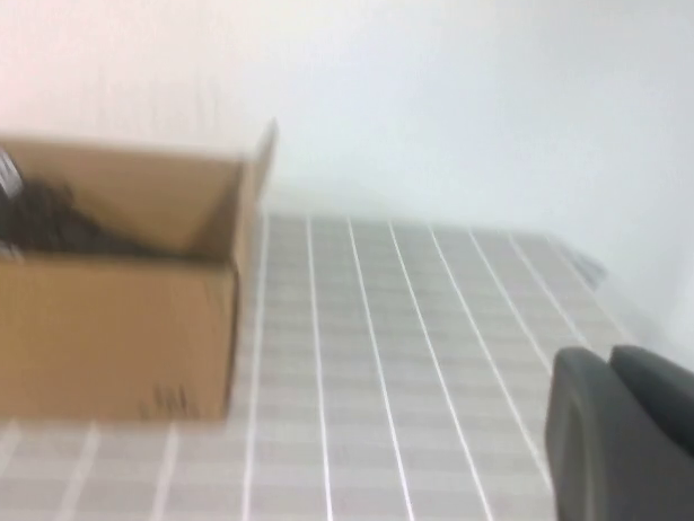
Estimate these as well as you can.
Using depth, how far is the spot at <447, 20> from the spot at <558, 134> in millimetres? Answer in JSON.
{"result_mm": 161}
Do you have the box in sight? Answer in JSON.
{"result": true}
